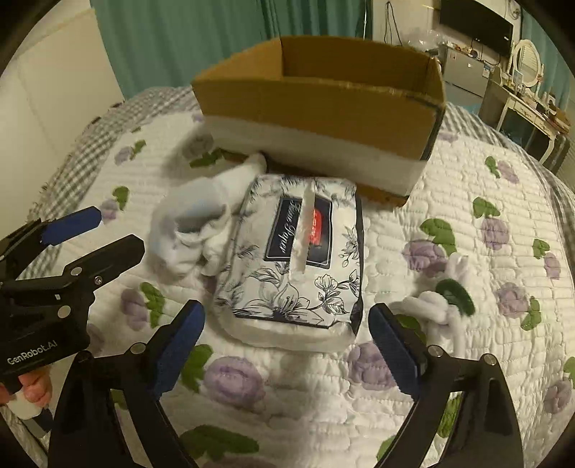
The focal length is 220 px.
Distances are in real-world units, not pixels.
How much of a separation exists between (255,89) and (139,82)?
0.910 meters

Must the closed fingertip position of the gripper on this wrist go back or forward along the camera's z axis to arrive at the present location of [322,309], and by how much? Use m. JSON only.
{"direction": "back", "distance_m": 0.021}

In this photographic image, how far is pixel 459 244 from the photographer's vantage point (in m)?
0.172

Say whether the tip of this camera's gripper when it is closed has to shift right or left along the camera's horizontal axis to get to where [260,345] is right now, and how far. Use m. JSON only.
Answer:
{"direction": "left", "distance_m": 0.019}

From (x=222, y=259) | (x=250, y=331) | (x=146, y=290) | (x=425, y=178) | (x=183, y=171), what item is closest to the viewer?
(x=250, y=331)

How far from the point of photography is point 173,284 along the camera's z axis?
0.175 metres

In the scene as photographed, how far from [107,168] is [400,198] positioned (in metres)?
0.433

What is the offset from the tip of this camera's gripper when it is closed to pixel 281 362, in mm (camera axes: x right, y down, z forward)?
(-5, 47, 8)

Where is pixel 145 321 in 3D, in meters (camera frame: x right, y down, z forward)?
(-0.138, 0.078, 0.173)

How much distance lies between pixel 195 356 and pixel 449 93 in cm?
193.1

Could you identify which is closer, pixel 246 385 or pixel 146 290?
pixel 246 385

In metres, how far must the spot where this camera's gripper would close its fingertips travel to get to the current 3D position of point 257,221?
0.054

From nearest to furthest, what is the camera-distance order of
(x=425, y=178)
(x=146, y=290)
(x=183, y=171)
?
1. (x=146, y=290)
2. (x=425, y=178)
3. (x=183, y=171)

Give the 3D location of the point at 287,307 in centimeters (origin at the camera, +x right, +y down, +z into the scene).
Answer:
(0.0, 3.4, 11.0)

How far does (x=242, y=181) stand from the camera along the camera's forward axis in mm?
172

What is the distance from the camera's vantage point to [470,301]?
11.7 centimetres

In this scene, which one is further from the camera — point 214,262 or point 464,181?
point 464,181

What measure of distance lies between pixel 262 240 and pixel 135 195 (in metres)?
0.244

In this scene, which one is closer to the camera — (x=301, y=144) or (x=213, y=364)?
(x=213, y=364)

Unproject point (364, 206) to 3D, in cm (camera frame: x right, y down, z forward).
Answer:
(7.3, -3.3, 19.7)

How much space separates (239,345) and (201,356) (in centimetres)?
3.2

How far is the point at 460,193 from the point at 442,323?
0.518ft

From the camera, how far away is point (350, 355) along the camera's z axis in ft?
0.449

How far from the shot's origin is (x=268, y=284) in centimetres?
11.3

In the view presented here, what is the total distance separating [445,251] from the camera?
17.2cm

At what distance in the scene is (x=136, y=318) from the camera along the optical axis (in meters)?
0.176

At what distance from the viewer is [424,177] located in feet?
0.667
